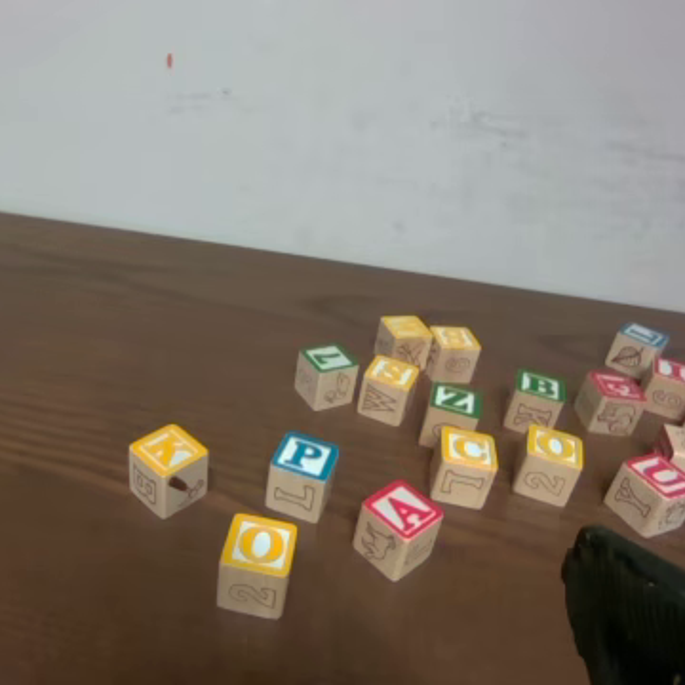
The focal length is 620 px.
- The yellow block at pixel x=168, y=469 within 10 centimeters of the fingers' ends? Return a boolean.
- False
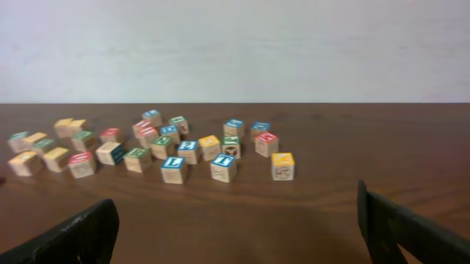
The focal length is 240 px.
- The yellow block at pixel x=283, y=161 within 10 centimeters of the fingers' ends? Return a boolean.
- False
